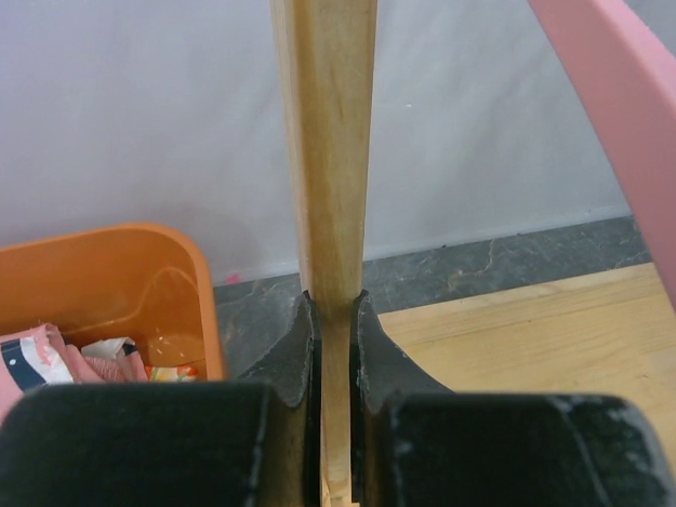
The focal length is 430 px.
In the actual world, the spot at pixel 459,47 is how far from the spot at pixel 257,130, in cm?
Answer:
19.4 cm.
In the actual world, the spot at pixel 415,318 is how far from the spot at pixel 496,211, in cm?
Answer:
19.4 cm.
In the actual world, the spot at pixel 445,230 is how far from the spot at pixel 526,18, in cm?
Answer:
25.3 cm.
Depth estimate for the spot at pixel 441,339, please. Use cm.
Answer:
44.7 cm.
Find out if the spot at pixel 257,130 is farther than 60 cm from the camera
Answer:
No.
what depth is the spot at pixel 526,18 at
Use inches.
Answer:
14.3 in.
